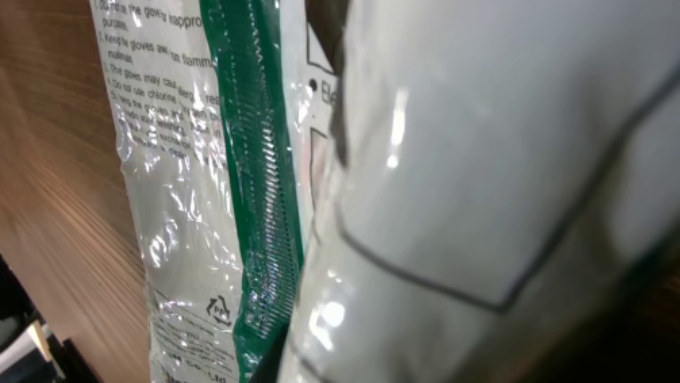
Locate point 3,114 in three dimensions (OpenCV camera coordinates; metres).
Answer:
(-0.217, -0.050, 0.268)

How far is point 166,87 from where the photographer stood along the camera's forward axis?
0.11 meters

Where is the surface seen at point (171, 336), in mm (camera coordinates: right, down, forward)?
(-62, 53, 157)

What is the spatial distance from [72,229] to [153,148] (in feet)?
0.53

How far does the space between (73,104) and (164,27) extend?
0.09m

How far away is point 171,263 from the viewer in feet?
0.46

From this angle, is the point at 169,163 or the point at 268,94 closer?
the point at 268,94

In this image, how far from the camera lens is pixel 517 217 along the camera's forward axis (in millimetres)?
57

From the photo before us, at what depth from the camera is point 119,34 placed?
0.384 ft

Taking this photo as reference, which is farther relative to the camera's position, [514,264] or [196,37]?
[196,37]

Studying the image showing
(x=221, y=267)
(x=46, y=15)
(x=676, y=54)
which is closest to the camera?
(x=676, y=54)

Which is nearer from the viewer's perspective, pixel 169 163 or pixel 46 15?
pixel 169 163

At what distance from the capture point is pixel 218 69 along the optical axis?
95 millimetres

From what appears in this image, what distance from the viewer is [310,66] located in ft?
0.25

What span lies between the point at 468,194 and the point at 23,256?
0.55 m

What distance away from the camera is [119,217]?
0.18 m

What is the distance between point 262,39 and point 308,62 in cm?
1.3

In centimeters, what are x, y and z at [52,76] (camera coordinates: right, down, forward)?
(-11.9, -4.8, 17.3)

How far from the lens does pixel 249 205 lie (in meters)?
0.10

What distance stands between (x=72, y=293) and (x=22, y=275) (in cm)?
29.2

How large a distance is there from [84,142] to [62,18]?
0.05m

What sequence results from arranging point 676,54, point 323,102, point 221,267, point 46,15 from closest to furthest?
point 676,54 → point 323,102 → point 221,267 → point 46,15

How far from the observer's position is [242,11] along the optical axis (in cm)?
8.4
